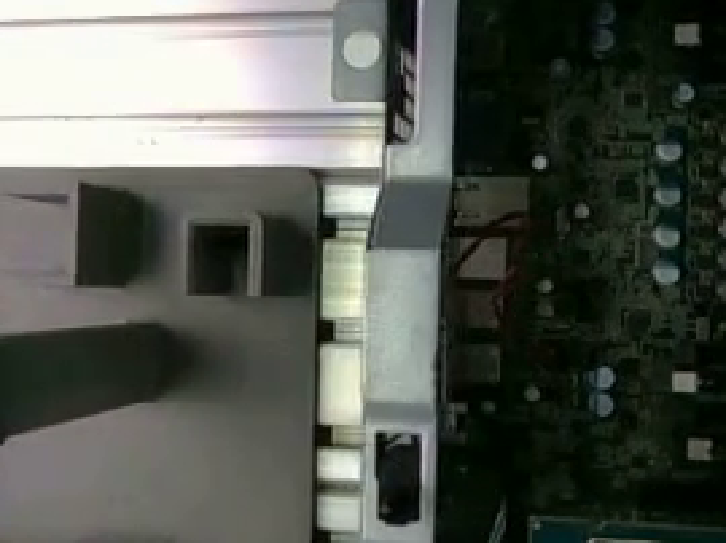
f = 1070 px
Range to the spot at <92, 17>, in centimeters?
42.1
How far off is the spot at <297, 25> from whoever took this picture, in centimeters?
40.2
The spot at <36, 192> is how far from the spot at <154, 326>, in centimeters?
7.3
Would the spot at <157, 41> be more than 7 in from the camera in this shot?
yes
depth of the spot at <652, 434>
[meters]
0.358
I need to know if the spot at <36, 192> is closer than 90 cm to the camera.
yes
